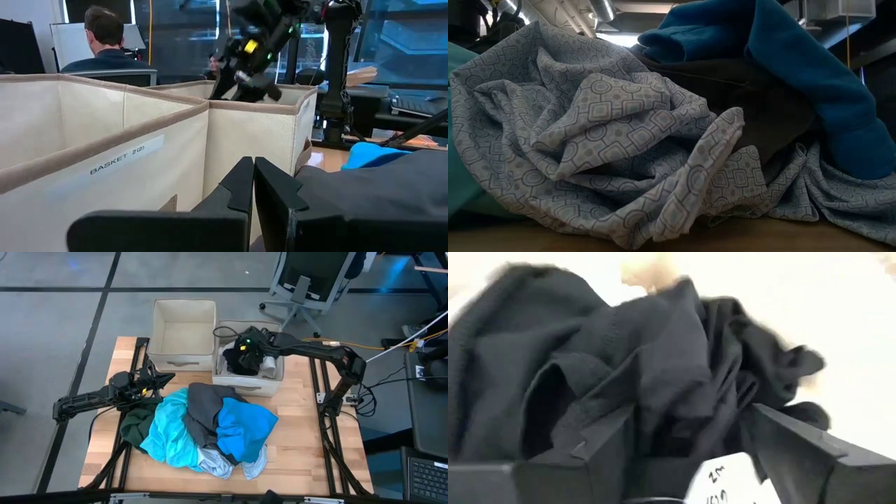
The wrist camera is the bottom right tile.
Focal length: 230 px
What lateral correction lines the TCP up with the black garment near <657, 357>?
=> About 1.7 centimetres left.
